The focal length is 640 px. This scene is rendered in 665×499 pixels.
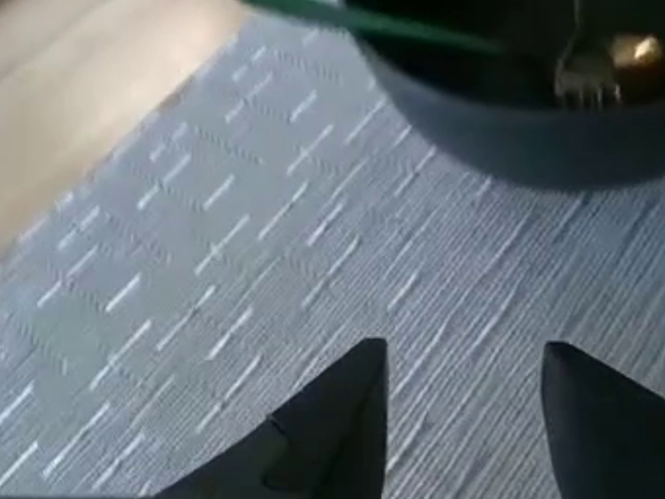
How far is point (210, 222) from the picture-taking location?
10.60 inches

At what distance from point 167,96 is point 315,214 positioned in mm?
117

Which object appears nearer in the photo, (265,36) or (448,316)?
(448,316)

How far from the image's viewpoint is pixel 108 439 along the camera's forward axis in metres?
0.227

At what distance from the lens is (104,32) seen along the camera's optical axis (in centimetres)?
37.2

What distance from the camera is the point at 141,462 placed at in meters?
0.219

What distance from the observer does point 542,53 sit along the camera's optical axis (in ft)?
0.725

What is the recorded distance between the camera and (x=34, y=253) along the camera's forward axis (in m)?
0.289

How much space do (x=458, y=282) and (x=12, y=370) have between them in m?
0.173

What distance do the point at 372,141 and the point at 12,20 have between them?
26.7 centimetres

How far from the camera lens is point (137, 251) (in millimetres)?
272

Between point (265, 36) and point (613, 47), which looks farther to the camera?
point (265, 36)

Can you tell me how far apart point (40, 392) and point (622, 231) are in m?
0.219

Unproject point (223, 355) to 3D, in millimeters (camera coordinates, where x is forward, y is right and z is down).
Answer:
(232, -38, 38)

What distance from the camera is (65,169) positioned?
12.44 inches

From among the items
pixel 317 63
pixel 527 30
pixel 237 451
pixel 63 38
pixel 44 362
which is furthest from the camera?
pixel 63 38

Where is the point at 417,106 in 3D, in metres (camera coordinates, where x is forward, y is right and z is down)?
(0.174, 0.024, -0.039)

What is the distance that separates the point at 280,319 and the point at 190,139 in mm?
111

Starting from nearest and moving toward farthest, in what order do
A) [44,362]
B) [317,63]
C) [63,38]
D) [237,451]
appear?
[237,451], [44,362], [317,63], [63,38]

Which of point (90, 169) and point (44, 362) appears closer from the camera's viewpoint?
point (44, 362)

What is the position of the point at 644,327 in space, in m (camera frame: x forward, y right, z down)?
(0.189, 0.099, 0.025)

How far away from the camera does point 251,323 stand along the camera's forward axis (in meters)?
0.235

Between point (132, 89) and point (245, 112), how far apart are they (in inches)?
2.87
